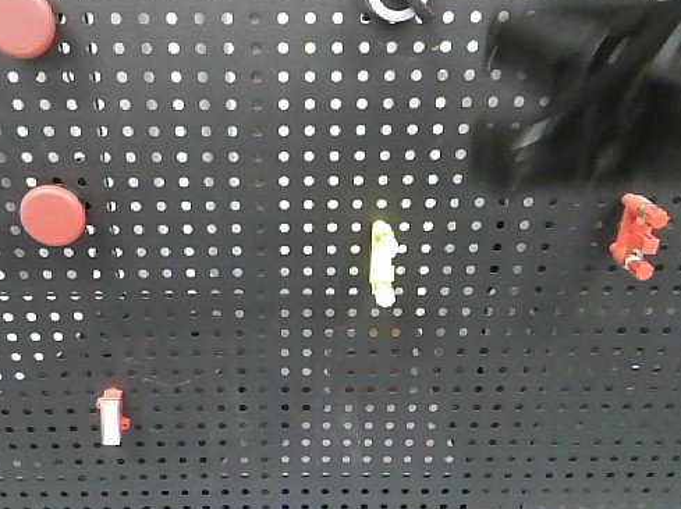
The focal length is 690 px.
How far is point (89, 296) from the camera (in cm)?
46.7
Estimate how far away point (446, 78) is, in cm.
41.0
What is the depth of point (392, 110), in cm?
41.6
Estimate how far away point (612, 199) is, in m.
0.446
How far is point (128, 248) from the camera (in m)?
0.451
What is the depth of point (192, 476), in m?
0.539
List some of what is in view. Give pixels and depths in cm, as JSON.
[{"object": "black perforated pegboard panel", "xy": [162, 284], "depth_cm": 46.4}]
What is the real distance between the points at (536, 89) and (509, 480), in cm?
35.8
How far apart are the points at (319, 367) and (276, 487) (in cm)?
11.3
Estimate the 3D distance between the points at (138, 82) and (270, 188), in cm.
10.1
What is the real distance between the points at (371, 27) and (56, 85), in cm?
18.9
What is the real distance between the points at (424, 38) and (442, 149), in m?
0.066
